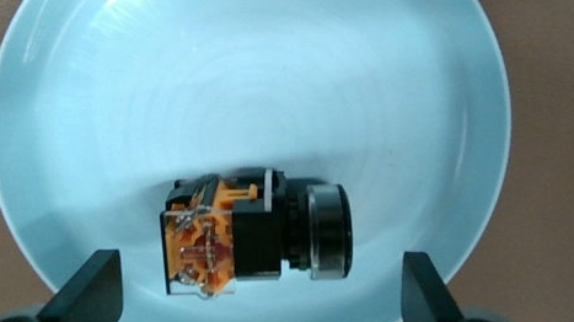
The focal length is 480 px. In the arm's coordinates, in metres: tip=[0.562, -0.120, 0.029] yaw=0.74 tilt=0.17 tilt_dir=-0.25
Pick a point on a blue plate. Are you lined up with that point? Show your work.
Blue plate: pixel (236, 23)
Going straight down, the gripper lands at: (261, 270)
Error right in the picture ≈ -0.005 m
Error up in the picture ≈ 0.085 m
Picture right, in the arm's axes = (cos(yaw), sin(yaw)) = (cos(0.74), sin(0.74)) = (0.738, 0.674)
Picture up, in the arm's axes = (-sin(yaw), cos(yaw)) = (-0.674, 0.738)
Move = error right * picture right + error up * picture up = -0.005 * (0.738, 0.674) + 0.085 * (-0.674, 0.738) = (-0.061, 0.059) m
Goal = tip + move = (0.562, -0.120) + (-0.061, 0.059) = (0.501, -0.061) m
Distance to move = sqrt((-0.061)^2 + 0.059^2) = 0.085 m
Lined up (within 0.02 m)? 0.085 >= 0.02, so no
